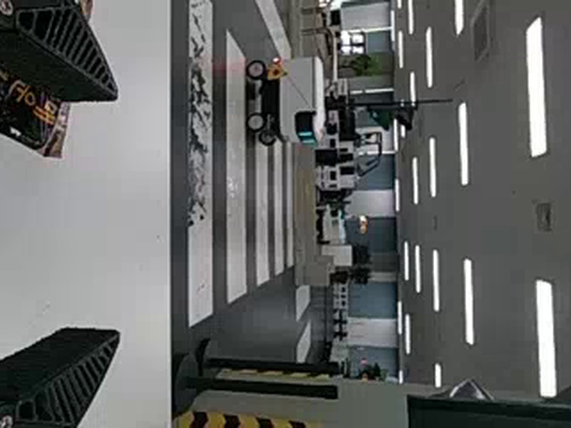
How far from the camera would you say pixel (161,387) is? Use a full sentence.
Seen from the camera, pixel (161,387) lies at a depth of 48.4 cm.
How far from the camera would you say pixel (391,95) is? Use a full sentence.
Seen from the camera, pixel (391,95) lies at a depth of 1130.4 cm.
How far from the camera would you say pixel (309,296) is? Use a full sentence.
Seen from the camera, pixel (309,296) lies at a depth of 834.9 cm.
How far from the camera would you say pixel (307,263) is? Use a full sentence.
Seen from the camera, pixel (307,263) lies at a depth of 671.6 cm.
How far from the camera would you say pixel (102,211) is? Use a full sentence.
Seen from the camera, pixel (102,211) lies at a depth of 37.9 cm.
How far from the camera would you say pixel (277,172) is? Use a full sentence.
Seen from the camera, pixel (277,172) lies at a depth of 512.4 cm.
